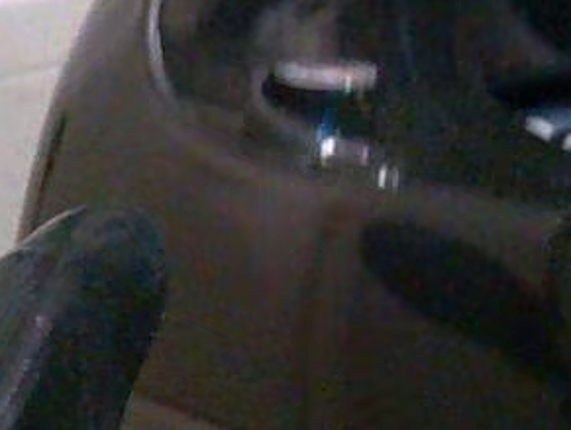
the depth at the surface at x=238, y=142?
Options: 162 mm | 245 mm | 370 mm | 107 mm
162 mm
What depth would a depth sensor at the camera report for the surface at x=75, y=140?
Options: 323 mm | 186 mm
186 mm
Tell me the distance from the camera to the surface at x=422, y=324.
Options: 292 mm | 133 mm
133 mm
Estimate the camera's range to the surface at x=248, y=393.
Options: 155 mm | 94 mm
155 mm
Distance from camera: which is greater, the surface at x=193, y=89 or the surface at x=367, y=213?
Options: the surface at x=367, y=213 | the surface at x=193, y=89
the surface at x=193, y=89
